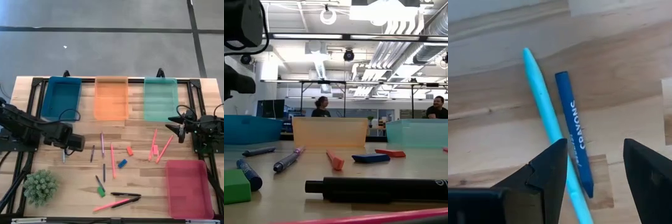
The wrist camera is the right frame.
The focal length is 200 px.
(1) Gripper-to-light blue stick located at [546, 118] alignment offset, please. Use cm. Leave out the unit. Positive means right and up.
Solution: (-3.2, 0.8)
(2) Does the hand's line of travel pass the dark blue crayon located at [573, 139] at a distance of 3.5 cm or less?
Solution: yes
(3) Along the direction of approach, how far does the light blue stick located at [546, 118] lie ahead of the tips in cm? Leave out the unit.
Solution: 2.5
